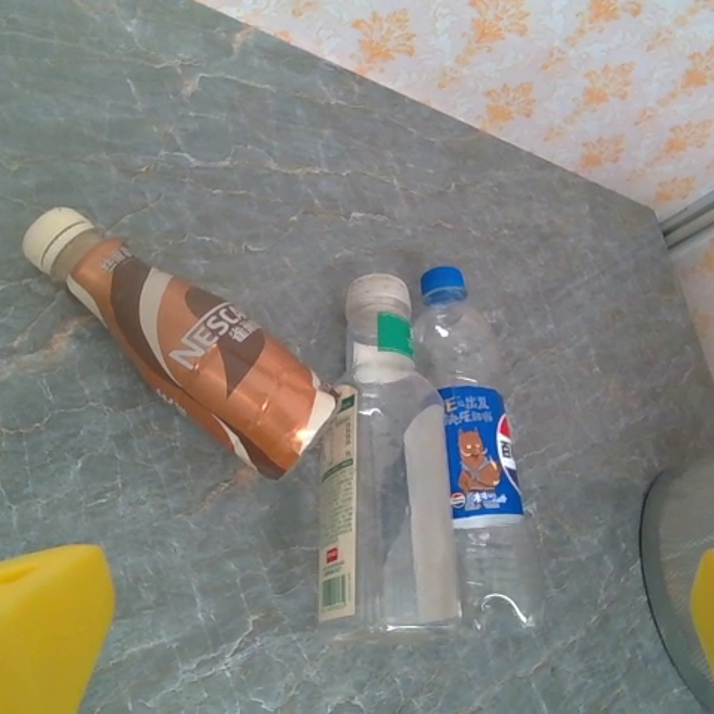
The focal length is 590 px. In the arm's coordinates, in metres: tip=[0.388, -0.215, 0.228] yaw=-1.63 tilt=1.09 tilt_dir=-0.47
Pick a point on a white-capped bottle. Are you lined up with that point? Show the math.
White-capped bottle: pixel (386, 549)
Spot straight below the gripper: (102, 633)
Gap right in the image ≈ 0.104 m
Gap up in the image ≈ 0.036 m
Image right, in the arm's axes = (cos(yaw), sin(yaw)) = (cos(-1.63), sin(-1.63)) = (-0.059, -0.998)
Image up, in the arm's axes = (-sin(yaw), cos(yaw)) = (0.998, -0.059)
Move = gap right × image right + gap up × image up = 0.104 × (-0.059, -0.998) + 0.036 × (0.998, -0.059) = (0.030, -0.106) m
Target = tip + move = (0.388, -0.215) + (0.030, -0.106) = (0.418, -0.321) m
Length of the move = √(0.030² + (-0.106)²) = 0.110 m
Lined up (within 0.02 m)? 0.110 ≥ 0.02, so no
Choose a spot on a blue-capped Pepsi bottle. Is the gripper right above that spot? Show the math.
Blue-capped Pepsi bottle: pixel (458, 355)
Spot straight below the gripper: (102, 633)
Gap right in the image ≈ 0.162 m
Gap up in the image ≈ 0.161 m
Image right, in the arm's axes = (cos(yaw), sin(yaw)) = (cos(-1.63), sin(-1.63)) = (-0.059, -0.998)
Image up, in the arm's axes = (-sin(yaw), cos(yaw)) = (0.998, -0.059)
Move = gap right × image right + gap up × image up = 0.162 × (-0.059, -0.998) + 0.161 × (0.998, -0.059) = (0.151, -0.171) m
Target = tip + move = (0.388, -0.215) + (0.151, -0.171) = (0.539, -0.386) m
Length of the move = √(0.151² + (-0.171)²) = 0.228 m
Lined up (within 0.02 m)? 0.228 ≥ 0.02, so no
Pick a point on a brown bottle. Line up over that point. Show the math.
Brown bottle: pixel (194, 345)
Spot straight below the gripper: (102, 633)
Gap right in the image ≈ 0.002 m
Gap up in the image ≈ 0.115 m
Image right, in the arm's axes = (cos(yaw), sin(yaw)) = (cos(-1.63), sin(-1.63)) = (-0.059, -0.998)
Image up, in the arm's axes = (-sin(yaw), cos(yaw)) = (0.998, -0.059)
Move = gap right × image right + gap up × image up = 0.002 × (-0.059, -0.998) + 0.115 × (0.998, -0.059) = (0.115, -0.009) m
Target = tip + move = (0.388, -0.215) + (0.115, -0.009) = (0.503, -0.224) m
Length of the move = √(0.115² + (-0.009)²) = 0.115 m
Lined up before the move (within 0.02 m)? 0.115 ≥ 0.02, so no
